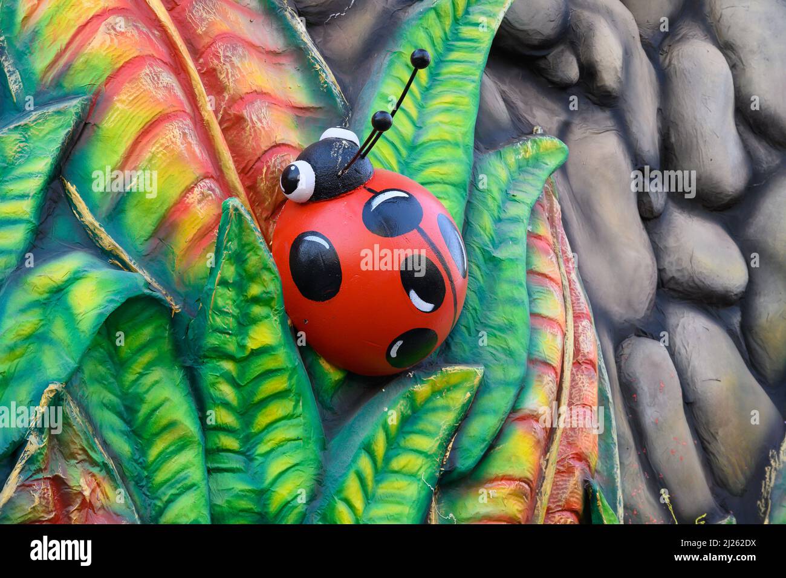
- Checking: how far is the ladybug sculpture from my camera right now?
- 1.7 metres
- The point at <707, 11> or the curved leaf blade seen at <497, 287>, which one's closer?
- The curved leaf blade seen at <497, 287>
- Give the depth of the point at <237, 8> relative to the camera.
- 2.0 metres
- Can you estimate how far the ladybug sculpture seen at <367, 255> is from the point at <342, 410>?
- 0.2 metres
- From this vantage point, how far off is the point at <89, 467>?
- 1.6 metres
- Find the depth of the point at <342, 410>.
- 1.9 metres
- Measure how far the point at <89, 467> and the curved leaf blade seen at <497, 287> are from each other.
- 0.6 metres
